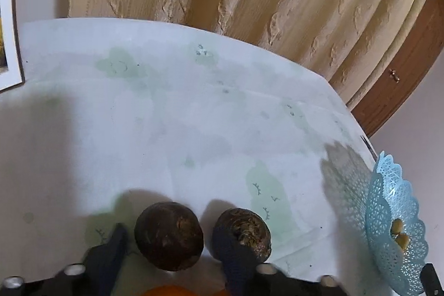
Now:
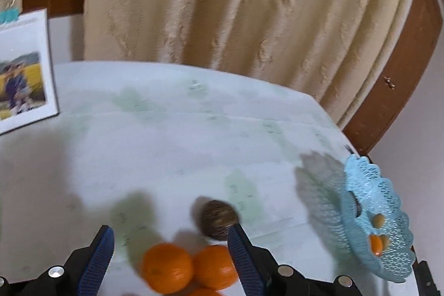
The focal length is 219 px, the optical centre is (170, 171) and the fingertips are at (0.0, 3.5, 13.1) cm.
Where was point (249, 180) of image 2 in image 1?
[274, 176]
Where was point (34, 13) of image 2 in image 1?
out of view
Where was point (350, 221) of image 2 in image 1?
[372, 227]
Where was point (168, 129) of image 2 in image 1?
[170, 103]
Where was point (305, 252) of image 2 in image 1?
[334, 270]
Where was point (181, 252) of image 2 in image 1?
out of view
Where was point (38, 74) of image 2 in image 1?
out of view
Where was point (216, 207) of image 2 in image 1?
[240, 222]
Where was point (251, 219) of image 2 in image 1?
[279, 231]
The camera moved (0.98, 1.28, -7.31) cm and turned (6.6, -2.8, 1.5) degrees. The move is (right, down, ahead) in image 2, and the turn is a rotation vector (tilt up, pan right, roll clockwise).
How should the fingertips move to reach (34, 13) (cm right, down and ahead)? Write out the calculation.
Same point in image 1: out of view, so can't triangulate
Estimated depth ~ 16.5 cm
Right of the camera ~ -15.7 cm
Down from the camera ~ -18.2 cm
From the fingertips = (right, down, depth) - fingertips = (-15.7, -18.2, 16.5) - (0.0, 3.5, 13.1) = (-15.7, -21.7, 3.4) cm
Would the fingertips close on that exact spot? no
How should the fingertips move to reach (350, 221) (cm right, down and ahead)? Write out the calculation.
Same point in image 1: (372, 227)
Lens distortion: too large to triangulate
Estimated depth ~ 19.1 cm
Right of the camera ~ 21.5 cm
Down from the camera ~ 6.0 cm
From the fingertips = (right, down, depth) - fingertips = (21.5, 6.0, 19.1) - (0.0, 3.5, 13.1) = (21.5, 2.5, 6.0) cm
Would the fingertips close on that exact spot? no
